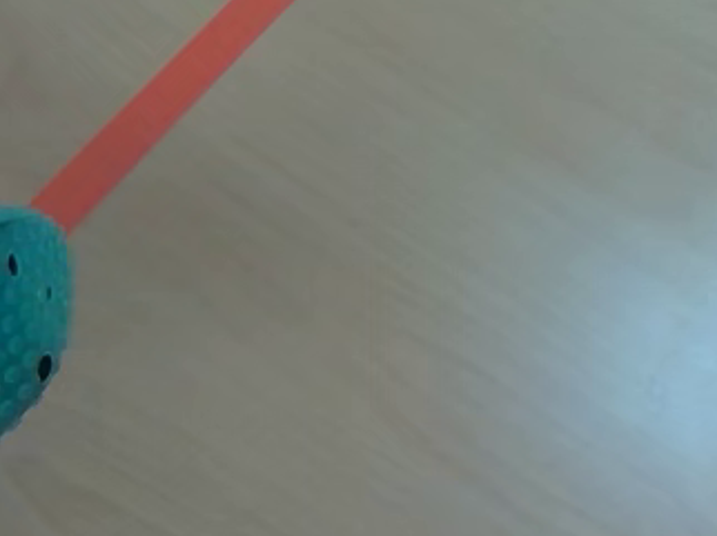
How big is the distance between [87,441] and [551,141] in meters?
0.189

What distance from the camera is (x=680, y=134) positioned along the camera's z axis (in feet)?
1.043

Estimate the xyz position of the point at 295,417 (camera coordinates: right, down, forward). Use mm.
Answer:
(-19, 48, 292)

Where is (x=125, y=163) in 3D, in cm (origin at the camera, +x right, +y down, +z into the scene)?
(-8.3, -3.8, 33.2)

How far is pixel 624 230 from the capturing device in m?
0.305

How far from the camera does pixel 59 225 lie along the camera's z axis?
0.324m

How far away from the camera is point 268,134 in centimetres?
33.2

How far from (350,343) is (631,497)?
105mm

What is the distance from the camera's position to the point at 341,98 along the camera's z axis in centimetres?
33.5

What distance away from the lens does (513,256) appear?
1.002ft

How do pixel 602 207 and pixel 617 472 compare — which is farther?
pixel 602 207

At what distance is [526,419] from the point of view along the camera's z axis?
284 mm

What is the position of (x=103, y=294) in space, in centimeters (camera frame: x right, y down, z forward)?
(-8.5, 0.9, 31.4)

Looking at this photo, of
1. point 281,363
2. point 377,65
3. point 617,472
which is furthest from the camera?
point 377,65

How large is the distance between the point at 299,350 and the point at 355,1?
5.75 inches

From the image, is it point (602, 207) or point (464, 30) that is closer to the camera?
point (602, 207)

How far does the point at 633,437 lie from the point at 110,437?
0.551ft

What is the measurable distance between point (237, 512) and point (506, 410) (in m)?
0.090

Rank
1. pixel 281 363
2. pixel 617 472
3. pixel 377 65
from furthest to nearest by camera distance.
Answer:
pixel 377 65 → pixel 281 363 → pixel 617 472

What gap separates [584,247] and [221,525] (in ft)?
0.494

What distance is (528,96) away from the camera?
0.329 m

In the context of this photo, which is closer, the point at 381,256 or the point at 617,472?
the point at 617,472

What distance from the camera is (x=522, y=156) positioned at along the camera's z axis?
1.049 feet
